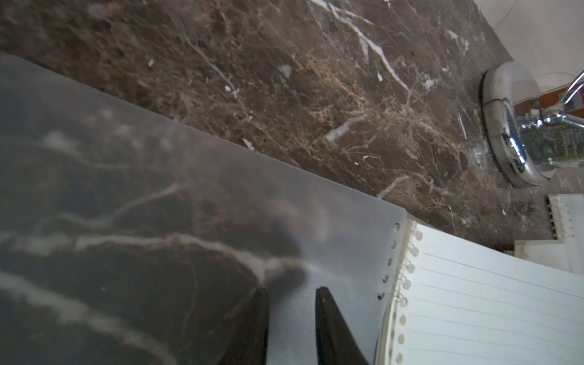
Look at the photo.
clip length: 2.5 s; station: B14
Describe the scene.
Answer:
Two dark gripper fingers reach over a translucent plastic sheet lying on a brown marble surface with pale veins. Beside the sheet is white lined paper with holes along its edge. A shiny chrome object with a round base stands in the upper right.
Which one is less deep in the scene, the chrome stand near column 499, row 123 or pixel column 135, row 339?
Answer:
pixel column 135, row 339
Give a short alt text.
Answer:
Gripper over notebook on brown marble
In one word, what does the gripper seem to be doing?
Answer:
Reaching
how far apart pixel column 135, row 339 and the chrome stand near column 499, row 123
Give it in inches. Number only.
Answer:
13.3
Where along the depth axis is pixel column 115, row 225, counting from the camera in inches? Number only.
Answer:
3.1
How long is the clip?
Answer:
2.5 s
